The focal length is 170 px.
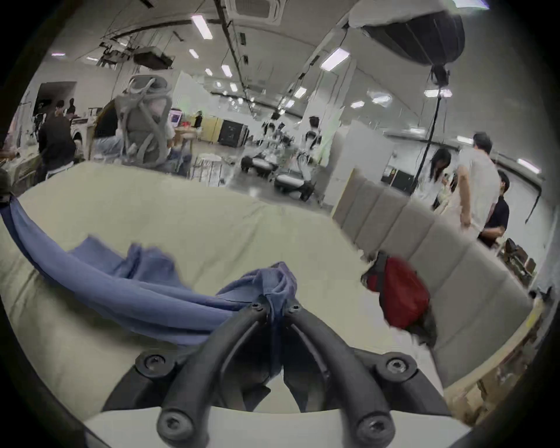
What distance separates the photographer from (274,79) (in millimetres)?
5413

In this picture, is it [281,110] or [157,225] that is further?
[281,110]

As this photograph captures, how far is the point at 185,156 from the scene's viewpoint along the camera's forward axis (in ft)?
4.577

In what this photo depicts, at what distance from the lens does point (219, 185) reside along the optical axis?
2359mm

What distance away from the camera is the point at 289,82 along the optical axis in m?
5.465

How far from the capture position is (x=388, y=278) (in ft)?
1.407

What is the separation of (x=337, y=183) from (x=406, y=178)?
76.57 inches

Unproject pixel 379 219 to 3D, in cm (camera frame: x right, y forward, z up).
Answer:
(44.5, 65.7, 2.2)

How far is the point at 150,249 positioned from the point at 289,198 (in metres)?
2.585

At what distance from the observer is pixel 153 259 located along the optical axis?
0.310 metres

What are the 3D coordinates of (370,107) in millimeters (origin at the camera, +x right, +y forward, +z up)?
(3907, 5285, 5010)

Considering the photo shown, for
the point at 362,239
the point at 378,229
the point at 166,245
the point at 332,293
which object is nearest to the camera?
the point at 166,245

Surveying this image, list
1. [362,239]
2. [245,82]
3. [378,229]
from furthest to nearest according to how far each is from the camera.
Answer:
[245,82]
[362,239]
[378,229]

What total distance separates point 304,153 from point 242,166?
147.4 cm

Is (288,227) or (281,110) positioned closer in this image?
(288,227)

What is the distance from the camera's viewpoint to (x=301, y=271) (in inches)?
19.55

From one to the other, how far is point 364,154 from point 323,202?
3.969 ft

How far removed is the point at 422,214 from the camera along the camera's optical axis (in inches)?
17.78

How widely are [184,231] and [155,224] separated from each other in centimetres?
10.6

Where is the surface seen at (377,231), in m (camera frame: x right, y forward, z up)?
(0.432, 0.657, -0.033)

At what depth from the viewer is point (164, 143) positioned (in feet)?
3.074

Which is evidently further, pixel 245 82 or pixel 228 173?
pixel 245 82

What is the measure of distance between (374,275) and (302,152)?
2.479 meters
